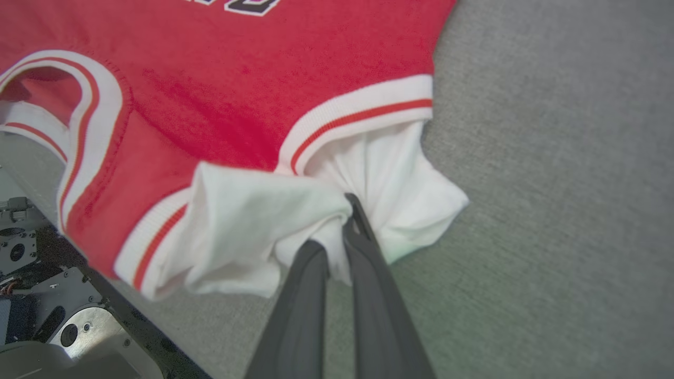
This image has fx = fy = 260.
[INFO] camera depth of point 330,123: 100 mm.
[INFO] range to point 344,344: 97 mm.
[INFO] point 141,60 camera distance: 130 mm.
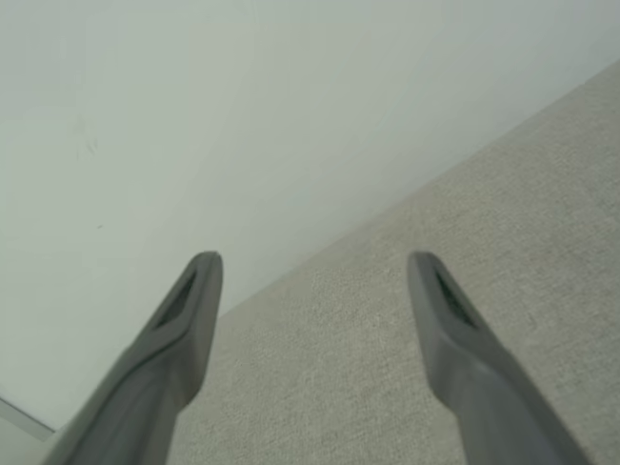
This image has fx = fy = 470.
[INFO] camera depth of point 193,35: 584 mm.
[INFO] range to point 533,286: 262 mm.
[INFO] point 457,18 camera distance: 549 mm.
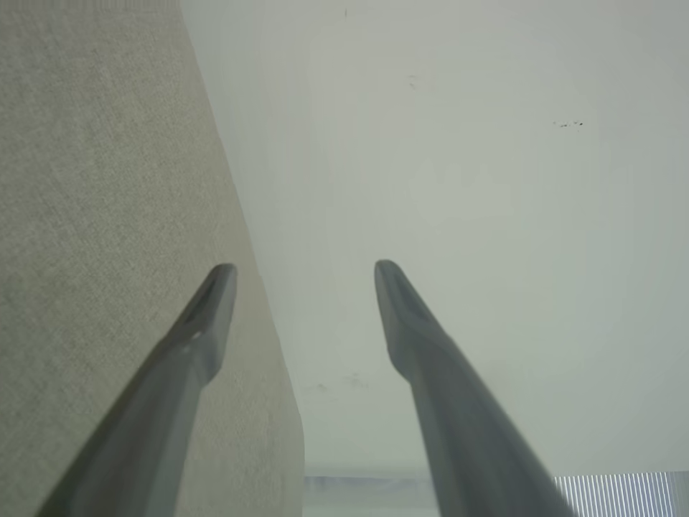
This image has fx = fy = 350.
[INFO] camera depth of point 647,326: 839 mm.
[INFO] range to point 666,345: 871 mm.
[INFO] point 683,220 camera distance: 683 mm.
